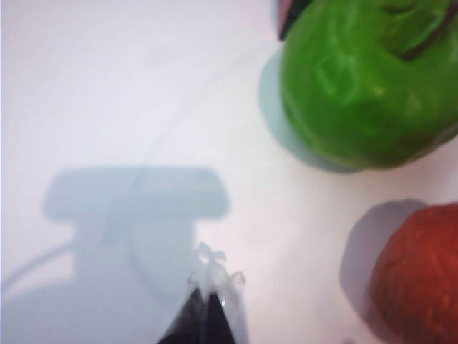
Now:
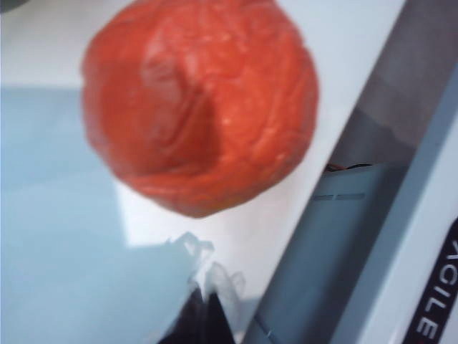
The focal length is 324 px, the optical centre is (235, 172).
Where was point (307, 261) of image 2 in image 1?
out of view
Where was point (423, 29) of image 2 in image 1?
out of view
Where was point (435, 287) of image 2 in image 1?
out of view
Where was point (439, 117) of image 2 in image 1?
out of view
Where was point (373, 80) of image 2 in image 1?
out of view
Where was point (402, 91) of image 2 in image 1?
out of view
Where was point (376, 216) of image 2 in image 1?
out of view
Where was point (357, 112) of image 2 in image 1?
out of view
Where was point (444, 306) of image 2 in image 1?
out of view
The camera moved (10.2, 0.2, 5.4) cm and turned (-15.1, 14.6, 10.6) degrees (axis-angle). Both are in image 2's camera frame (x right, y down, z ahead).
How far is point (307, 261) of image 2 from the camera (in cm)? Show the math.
Same point in image 1: out of view, so can't triangulate
Depth ≈ 45.5 cm
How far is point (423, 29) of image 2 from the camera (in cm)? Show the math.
Same point in image 1: out of view, so can't triangulate
Depth ≈ 114.2 cm
